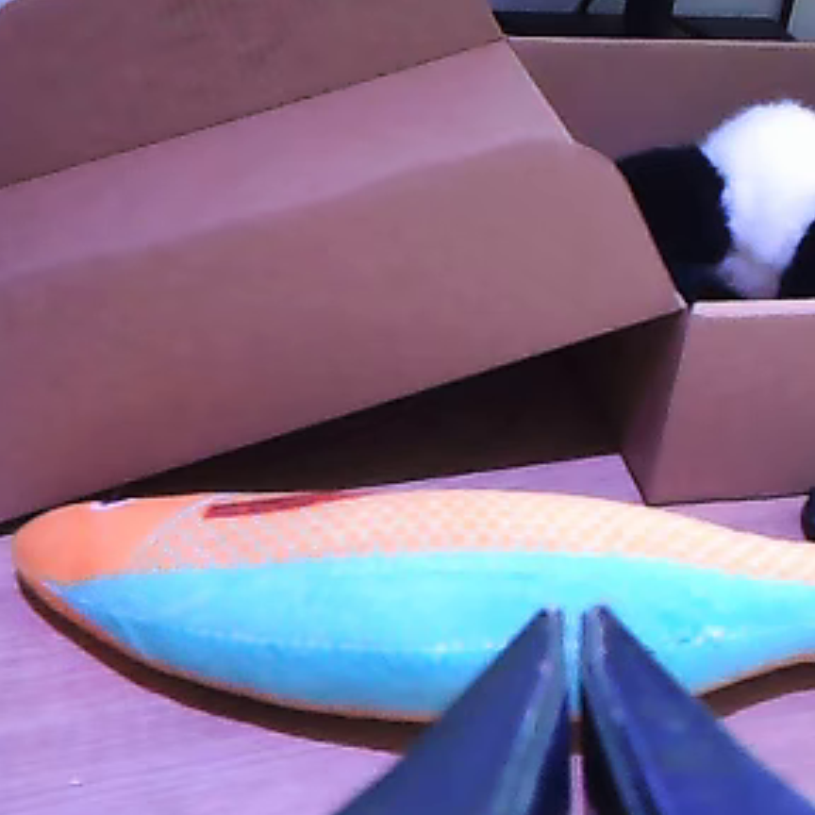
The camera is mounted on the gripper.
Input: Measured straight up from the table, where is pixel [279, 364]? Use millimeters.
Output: around 52 mm
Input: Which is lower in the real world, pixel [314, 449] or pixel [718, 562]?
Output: pixel [314, 449]
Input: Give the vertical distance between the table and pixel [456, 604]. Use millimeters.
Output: around 43 mm
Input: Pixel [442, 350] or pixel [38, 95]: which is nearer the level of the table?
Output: pixel [38, 95]
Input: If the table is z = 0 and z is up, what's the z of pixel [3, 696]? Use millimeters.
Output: around 0 mm
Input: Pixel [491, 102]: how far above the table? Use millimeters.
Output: around 58 mm
